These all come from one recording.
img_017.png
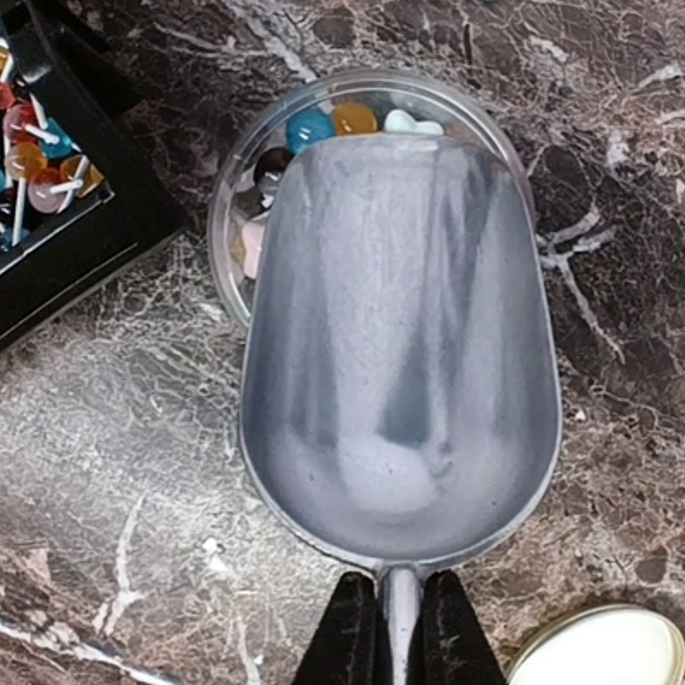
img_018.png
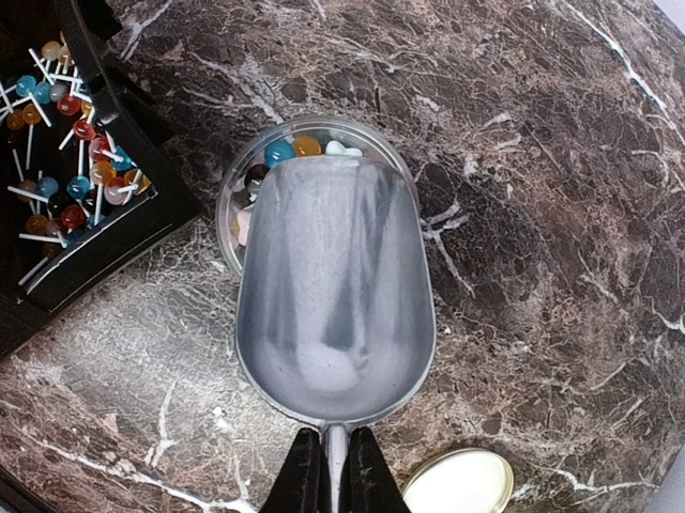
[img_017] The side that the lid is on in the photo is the right.
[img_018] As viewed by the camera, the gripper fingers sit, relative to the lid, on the left.
